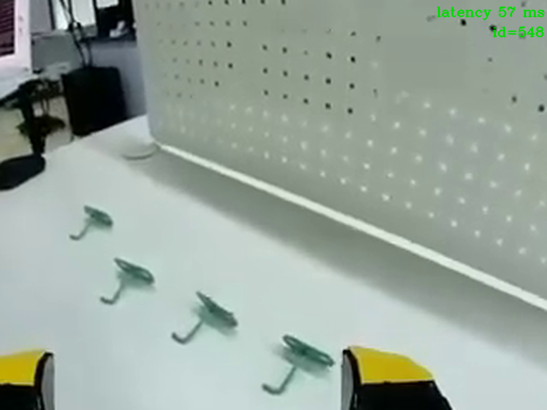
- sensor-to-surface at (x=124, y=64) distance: 88.9 in.
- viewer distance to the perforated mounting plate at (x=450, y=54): 10.2 in.
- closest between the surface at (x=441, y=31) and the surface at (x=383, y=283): The surface at (x=441, y=31).
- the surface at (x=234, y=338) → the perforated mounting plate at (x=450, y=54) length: 11.4 in.
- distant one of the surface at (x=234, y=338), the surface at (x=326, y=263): The surface at (x=326, y=263).
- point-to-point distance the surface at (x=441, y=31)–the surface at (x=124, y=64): 97.4 in.
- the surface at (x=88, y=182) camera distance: 18.5 in.
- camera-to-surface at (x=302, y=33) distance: 13.1 in.
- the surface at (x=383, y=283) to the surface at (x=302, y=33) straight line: 9.9 in.
